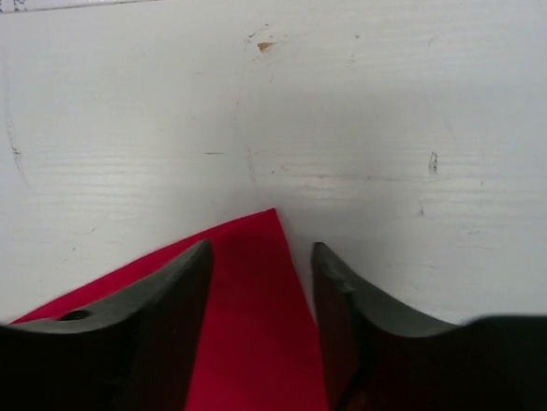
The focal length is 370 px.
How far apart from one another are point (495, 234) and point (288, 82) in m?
0.098

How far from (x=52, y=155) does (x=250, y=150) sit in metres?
0.099

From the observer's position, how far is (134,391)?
2.73 inches

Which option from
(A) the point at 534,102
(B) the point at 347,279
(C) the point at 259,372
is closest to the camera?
(B) the point at 347,279

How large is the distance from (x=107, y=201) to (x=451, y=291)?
0.154 metres

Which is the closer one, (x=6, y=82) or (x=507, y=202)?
(x=507, y=202)

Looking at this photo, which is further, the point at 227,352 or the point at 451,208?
the point at 227,352

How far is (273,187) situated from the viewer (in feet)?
0.499

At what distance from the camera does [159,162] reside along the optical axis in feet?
0.535

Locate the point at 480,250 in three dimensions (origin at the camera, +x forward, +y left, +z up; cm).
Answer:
(13.6, -7.7, -1.7)

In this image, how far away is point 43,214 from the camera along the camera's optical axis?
0.591ft

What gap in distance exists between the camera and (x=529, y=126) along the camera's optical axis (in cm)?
12.9

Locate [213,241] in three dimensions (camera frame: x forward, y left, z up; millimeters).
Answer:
(160, 26, -16)

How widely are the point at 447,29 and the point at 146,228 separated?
0.146 metres

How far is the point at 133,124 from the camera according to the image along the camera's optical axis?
16.4 centimetres

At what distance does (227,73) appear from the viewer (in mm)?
153

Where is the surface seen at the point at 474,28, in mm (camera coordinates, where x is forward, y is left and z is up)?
(130, -72, 63)

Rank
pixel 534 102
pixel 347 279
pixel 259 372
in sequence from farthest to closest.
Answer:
pixel 259 372
pixel 534 102
pixel 347 279

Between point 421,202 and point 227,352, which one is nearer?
point 421,202

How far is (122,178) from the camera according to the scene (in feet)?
0.552

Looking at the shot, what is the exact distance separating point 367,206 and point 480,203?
4.1cm

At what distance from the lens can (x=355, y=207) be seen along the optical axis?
145 mm

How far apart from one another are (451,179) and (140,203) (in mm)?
131
